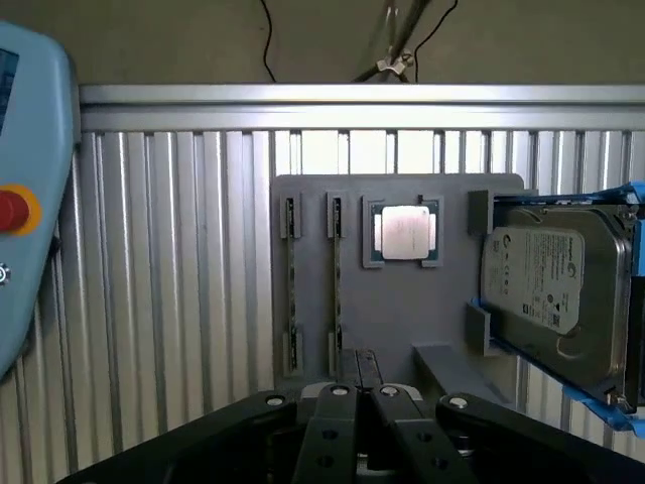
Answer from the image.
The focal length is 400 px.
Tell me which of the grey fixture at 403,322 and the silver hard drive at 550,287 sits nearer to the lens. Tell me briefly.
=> Pretty sure it's the silver hard drive.
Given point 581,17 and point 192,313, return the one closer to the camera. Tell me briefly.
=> That would be point 192,313.
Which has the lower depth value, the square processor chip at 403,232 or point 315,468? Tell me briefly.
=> The nearer one is point 315,468.
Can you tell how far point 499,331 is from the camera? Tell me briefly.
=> Around 29.6 cm.
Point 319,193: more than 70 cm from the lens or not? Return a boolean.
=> False
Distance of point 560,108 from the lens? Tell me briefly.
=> It's about 33.3 cm away.
